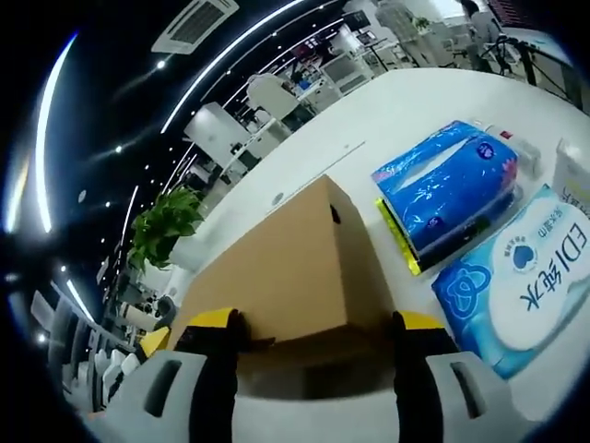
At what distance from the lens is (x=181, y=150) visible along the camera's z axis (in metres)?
4.74

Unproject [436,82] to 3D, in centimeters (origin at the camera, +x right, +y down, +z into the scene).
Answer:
(35.0, -39.7, 34.1)

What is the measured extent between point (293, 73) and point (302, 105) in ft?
12.14

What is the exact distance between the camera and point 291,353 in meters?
0.09

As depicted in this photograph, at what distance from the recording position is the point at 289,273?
0.375 feet

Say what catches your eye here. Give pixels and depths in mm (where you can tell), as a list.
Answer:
- glossy blue tissue pack (451, 195): 122 mm
- blue-and-white wipes packet (526, 278)

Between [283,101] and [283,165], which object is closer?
[283,165]

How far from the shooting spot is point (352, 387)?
0.420 feet

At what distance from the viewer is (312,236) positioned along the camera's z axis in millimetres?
125

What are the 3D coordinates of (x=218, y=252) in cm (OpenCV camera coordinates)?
(-29.2, 8.6, 56.9)

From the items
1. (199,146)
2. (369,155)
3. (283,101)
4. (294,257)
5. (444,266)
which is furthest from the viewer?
(199,146)

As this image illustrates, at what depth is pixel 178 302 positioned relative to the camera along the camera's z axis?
2.013ft

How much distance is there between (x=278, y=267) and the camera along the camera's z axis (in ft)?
0.41

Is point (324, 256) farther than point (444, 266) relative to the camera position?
No

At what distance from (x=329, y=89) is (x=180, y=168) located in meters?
5.17

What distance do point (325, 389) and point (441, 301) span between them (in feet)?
0.45

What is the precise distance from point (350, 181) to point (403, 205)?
187mm

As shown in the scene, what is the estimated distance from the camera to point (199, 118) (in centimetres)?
424.9
